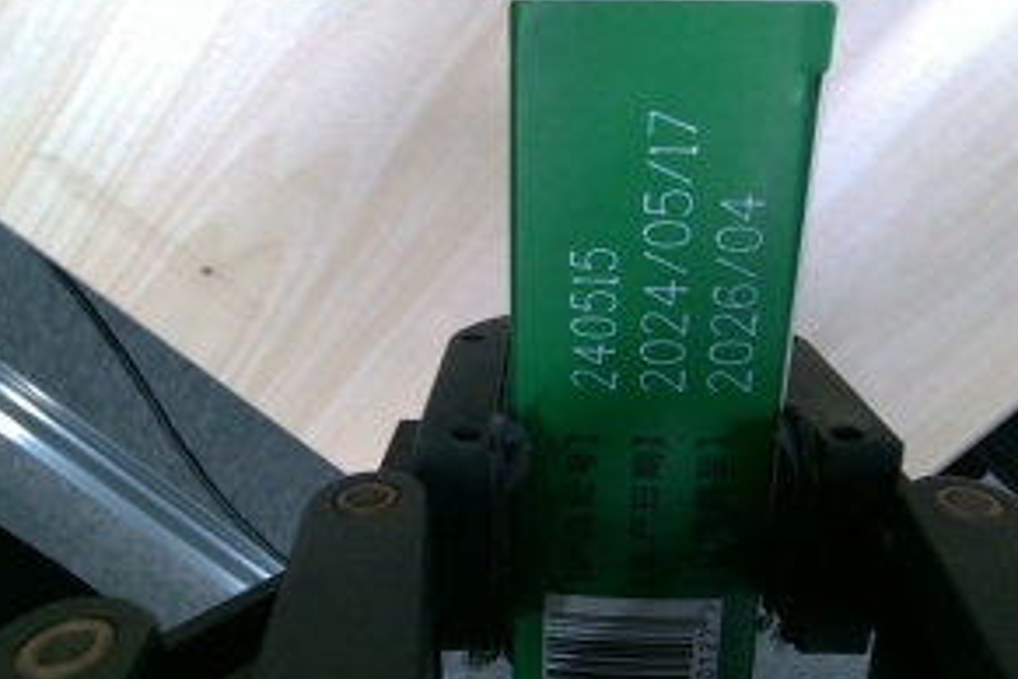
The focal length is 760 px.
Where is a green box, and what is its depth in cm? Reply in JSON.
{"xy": [666, 82], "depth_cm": 7.0}
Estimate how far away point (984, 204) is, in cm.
24.6
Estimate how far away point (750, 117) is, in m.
0.071
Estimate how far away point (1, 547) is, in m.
1.078
